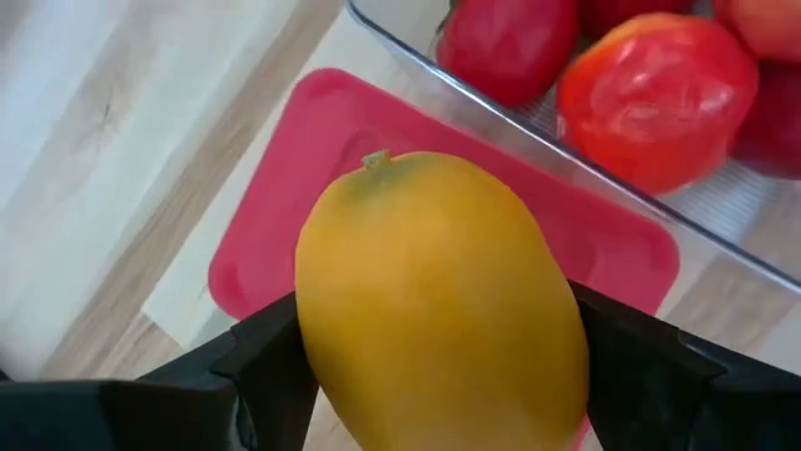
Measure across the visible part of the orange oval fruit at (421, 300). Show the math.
True span ≈ 5.7 cm
Endpoints: (295, 300), (575, 300)
Span in the image = 575 − 295 = 280 px
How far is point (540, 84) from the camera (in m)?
0.188
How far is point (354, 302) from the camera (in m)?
0.072
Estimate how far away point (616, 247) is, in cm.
22.9
